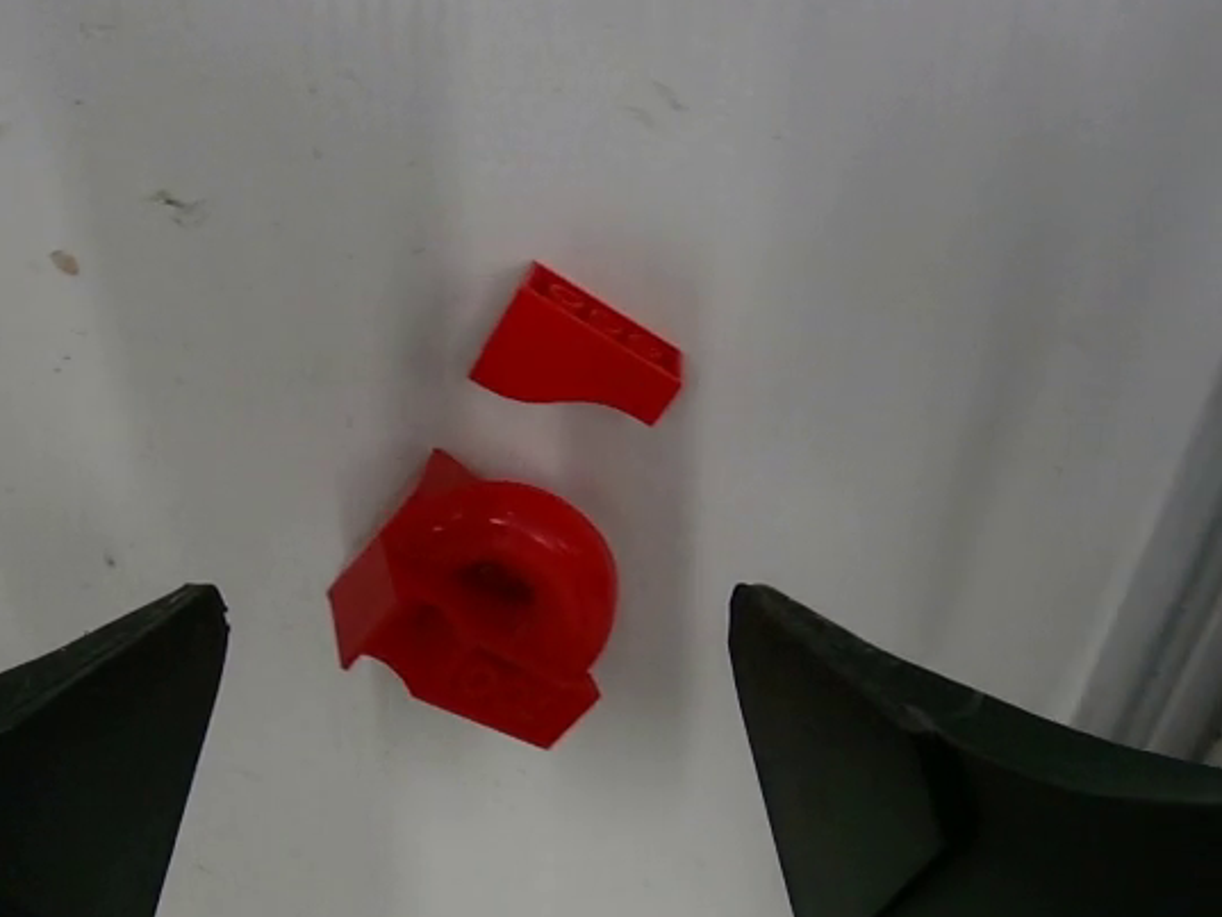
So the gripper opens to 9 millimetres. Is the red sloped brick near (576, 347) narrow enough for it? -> no
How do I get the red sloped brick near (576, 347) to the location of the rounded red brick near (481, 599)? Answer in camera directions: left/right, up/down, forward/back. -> left: 16 millimetres / down: 43 millimetres / forward: 13 millimetres
